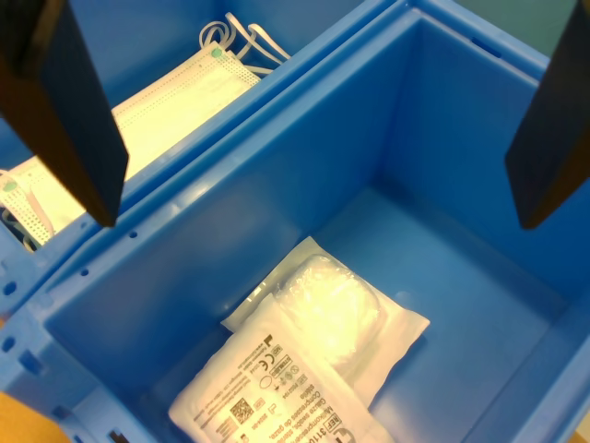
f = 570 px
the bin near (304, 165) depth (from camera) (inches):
9.9
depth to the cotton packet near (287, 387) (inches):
9.9
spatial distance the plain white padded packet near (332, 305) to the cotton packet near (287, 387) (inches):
1.7
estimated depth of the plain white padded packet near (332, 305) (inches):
10.7
